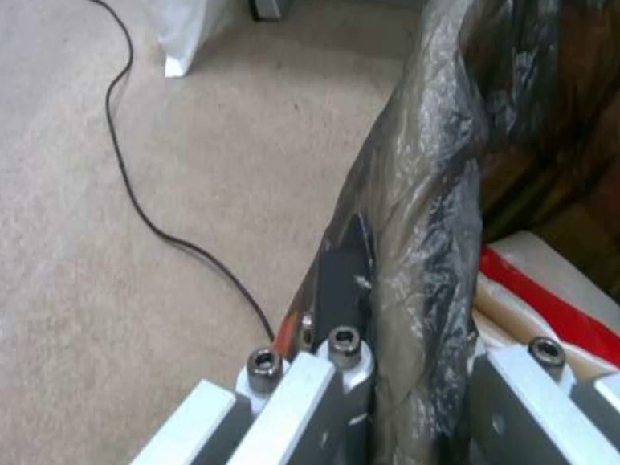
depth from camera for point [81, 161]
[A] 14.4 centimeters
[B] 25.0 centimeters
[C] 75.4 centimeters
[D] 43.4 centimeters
C
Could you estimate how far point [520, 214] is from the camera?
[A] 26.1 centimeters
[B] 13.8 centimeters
A
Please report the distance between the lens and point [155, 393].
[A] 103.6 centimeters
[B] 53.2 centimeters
B
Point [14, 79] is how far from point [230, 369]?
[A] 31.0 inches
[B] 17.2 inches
A
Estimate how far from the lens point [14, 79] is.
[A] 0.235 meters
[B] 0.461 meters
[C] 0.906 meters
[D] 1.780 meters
C
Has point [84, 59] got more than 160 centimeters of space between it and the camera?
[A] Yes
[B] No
B
